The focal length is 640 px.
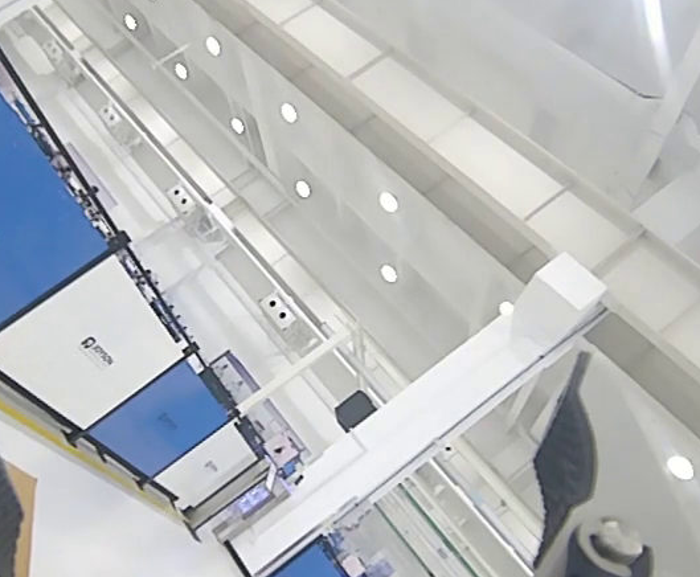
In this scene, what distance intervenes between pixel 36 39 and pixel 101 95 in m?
1.224

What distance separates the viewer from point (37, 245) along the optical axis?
2.806 meters

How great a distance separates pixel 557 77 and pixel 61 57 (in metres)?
6.265

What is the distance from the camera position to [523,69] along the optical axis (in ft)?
18.963

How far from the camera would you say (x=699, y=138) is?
499.8 centimetres

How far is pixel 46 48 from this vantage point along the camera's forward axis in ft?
26.720

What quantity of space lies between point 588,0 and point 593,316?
99.22 inches

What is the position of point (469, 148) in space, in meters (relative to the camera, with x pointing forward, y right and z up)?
(6.141, 1.084, 1.285)

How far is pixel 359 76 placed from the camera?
21.484 feet

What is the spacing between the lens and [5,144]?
241.3 centimetres

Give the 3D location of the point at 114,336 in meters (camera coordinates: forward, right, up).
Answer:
(3.528, -1.358, -0.277)

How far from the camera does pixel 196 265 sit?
7842 millimetres

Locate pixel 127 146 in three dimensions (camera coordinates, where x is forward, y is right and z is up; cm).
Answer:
(805.9, -288.6, 188.3)

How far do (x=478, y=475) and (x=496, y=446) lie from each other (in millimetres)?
399

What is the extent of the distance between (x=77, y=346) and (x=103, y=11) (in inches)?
276.23

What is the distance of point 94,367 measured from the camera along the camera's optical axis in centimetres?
358.8

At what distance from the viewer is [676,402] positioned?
18.873 feet
